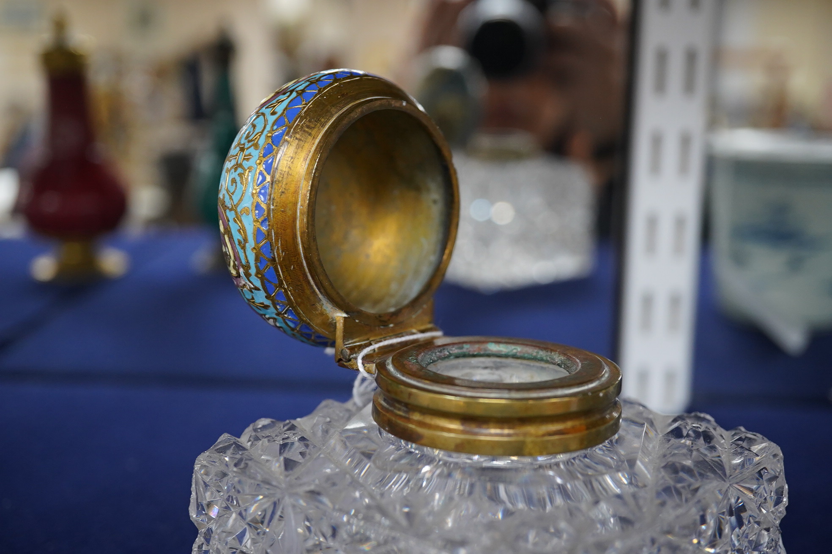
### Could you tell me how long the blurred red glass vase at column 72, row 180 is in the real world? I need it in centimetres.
20.0

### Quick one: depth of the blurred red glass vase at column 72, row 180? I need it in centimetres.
90.7

